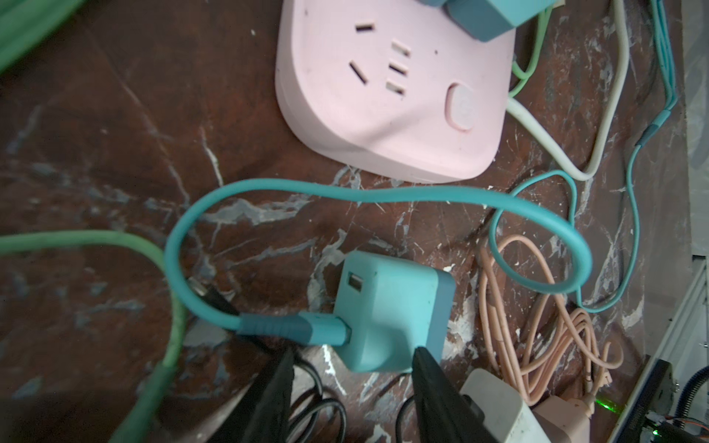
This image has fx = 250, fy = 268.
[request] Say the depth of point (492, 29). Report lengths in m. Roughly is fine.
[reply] 0.09 meters
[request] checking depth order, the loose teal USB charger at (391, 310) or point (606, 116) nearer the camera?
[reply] The loose teal USB charger at (391, 310)
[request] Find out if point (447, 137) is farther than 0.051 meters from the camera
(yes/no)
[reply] Yes
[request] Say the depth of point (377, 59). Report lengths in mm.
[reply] 81 millimeters
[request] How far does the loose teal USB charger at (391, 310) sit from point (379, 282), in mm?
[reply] 12 millimeters
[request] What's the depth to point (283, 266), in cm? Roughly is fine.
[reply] 10 centimeters
